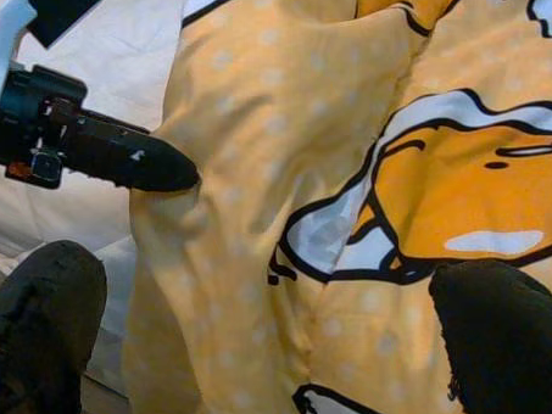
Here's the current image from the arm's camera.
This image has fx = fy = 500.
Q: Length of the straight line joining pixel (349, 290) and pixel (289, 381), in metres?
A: Approximately 0.068 m.
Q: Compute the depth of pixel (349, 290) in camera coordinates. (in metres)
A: Approximately 0.286 m.
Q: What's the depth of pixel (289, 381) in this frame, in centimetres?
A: Approximately 29.8 cm.
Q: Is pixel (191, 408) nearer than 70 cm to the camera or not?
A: Yep.
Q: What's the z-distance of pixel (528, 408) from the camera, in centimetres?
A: Approximately 7.4 cm.
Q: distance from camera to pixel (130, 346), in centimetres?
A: Approximately 35.9 cm.
